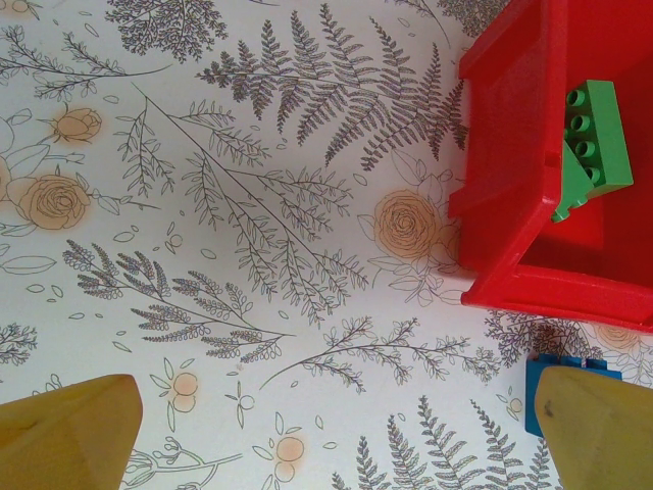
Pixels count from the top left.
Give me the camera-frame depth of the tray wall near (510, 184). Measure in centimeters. ~17.0 centimeters
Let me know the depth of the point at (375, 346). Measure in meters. ~0.206 meters
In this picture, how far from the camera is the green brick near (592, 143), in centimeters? ~22.4 centimeters
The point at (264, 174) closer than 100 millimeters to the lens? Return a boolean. False
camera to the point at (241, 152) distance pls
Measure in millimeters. ~209 millimeters
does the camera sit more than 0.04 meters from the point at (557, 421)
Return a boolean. True
